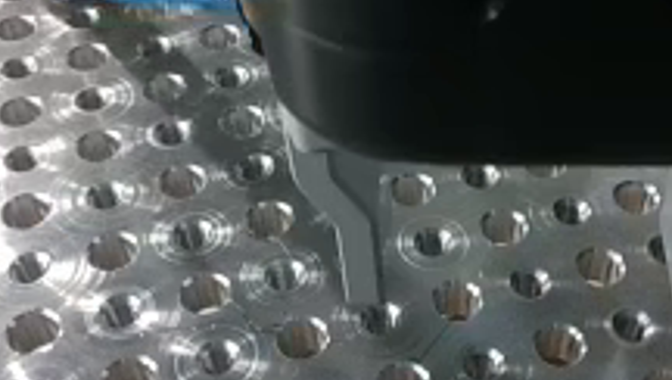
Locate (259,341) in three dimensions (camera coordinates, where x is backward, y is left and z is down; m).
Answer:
(-0.165, 0.013, 0.026)

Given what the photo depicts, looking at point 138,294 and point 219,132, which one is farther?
point 219,132

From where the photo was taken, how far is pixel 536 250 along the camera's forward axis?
0.175 m

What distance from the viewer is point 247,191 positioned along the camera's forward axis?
0.621 feet

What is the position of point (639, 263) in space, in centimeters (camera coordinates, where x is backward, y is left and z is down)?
(-17.1, -5.7, 1.4)

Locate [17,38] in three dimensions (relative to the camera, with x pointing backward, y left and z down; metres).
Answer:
(-0.225, 0.070, -0.033)

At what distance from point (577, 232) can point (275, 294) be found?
0.058 meters

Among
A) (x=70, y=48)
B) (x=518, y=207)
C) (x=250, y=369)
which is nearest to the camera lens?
(x=250, y=369)

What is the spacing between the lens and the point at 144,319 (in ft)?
0.558

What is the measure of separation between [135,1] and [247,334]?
3.79 inches

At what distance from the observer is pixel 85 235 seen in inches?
7.24

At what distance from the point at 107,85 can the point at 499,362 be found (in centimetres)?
10.6

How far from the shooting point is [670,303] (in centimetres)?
16.5

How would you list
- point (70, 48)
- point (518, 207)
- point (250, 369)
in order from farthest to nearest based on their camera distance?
point (70, 48) → point (518, 207) → point (250, 369)

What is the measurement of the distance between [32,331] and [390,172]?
70 millimetres

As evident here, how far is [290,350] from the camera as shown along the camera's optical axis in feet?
0.538

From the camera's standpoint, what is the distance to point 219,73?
214 millimetres

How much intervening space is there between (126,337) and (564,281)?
0.256ft

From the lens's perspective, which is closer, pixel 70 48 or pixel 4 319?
pixel 4 319

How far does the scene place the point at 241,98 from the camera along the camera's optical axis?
0.208 metres

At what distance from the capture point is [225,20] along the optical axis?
0.741ft

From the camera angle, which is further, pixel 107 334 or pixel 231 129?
pixel 231 129

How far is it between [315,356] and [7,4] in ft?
0.402
